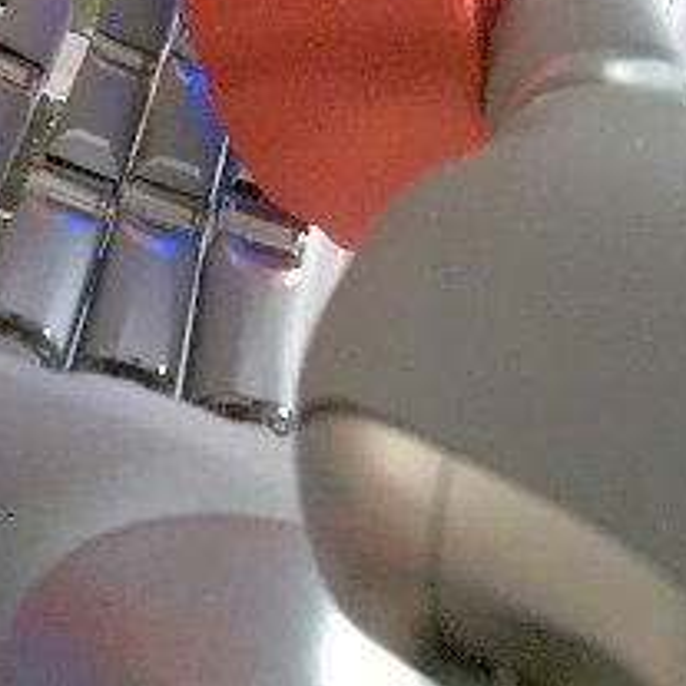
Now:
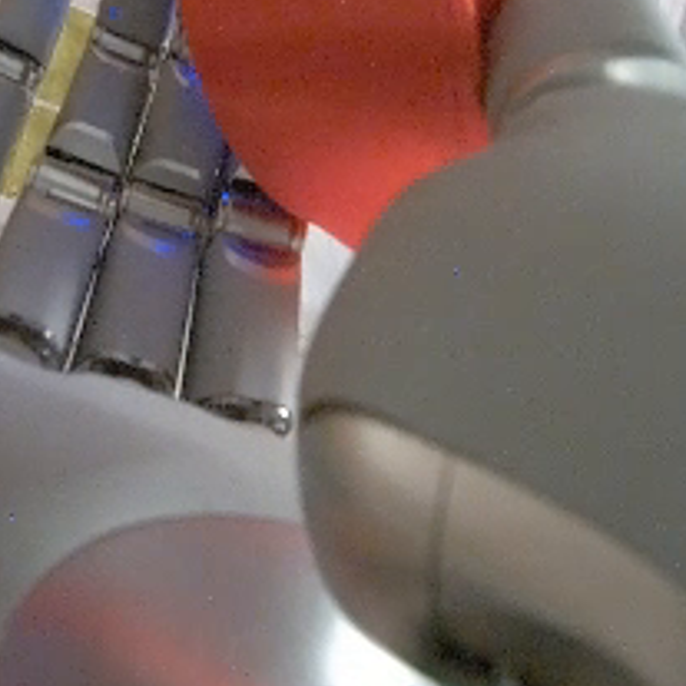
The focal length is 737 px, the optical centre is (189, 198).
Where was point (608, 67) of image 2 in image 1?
on the gripper
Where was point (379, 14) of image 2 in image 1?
moved
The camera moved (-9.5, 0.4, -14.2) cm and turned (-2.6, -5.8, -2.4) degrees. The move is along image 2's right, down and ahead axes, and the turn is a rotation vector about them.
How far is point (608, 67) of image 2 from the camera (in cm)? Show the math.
Same point in image 1: it moves with the camera, so can't triangulate
Depth ≈ 7.7 cm
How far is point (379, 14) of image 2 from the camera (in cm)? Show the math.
Same point in image 1: it moved, so can't triangulate
Depth ≈ 9.5 cm
